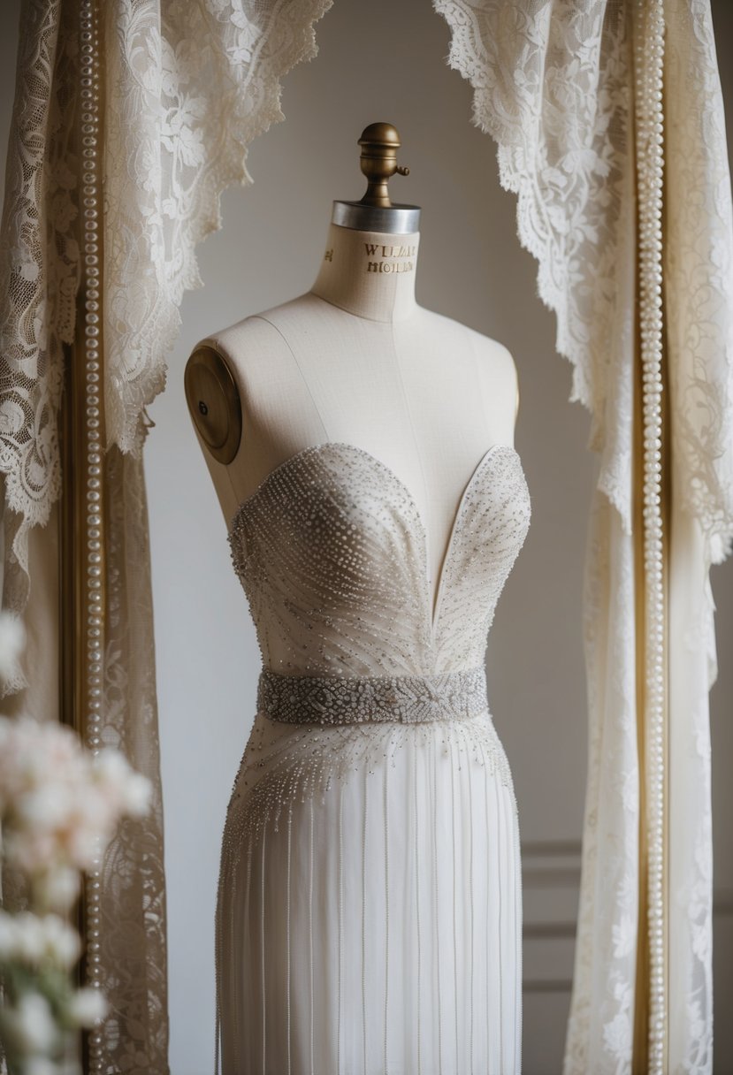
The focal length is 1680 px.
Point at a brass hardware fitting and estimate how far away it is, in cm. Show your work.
Pixel: (379, 163)
Endpoints: (378, 205), (380, 124)
Size in pixels = √((380 − 378)² + (205 − 124)²) = 81 px
Actual size ≈ 9.0 cm
Distance from the camera = focal length × actual size ÷ size in pixels = 1680 × 9.0 ÷ 81 = 186.7 cm
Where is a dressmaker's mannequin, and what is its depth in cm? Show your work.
Pixel: (357, 378)
Endpoints: (186, 372), (515, 385)
Size in pixels = √((515 − 186)² + (385 − 372)²) = 329 px
Actual size ≈ 36.3 cm
Distance from the camera = focal length × actual size ÷ size in pixels = 1680 × 36.3 ÷ 329 = 185.4 cm
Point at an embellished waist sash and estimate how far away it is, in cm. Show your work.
Pixel: (370, 697)
Endpoints: (257, 699), (484, 697)
Size in pixels = √((484 − 257)² + (699 − 697)²) = 227 px
Actual size ≈ 24.6 cm
Distance from the camera = focal length × actual size ÷ size in pixels = 1680 × 24.6 ÷ 227 = 182.1 cm
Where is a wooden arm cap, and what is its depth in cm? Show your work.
Pixel: (214, 403)
Endpoints: (201, 346), (228, 462)
Size in pixels = √((228 − 201)² + (462 − 346)²) = 119 px
Actual size ≈ 13.0 cm
Distance from the camera = focal length × actual size ÷ size in pixels = 1680 × 13.0 ÷ 119 = 183.5 cm
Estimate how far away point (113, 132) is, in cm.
191.1
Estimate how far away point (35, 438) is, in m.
1.930
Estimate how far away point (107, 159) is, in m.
1.924
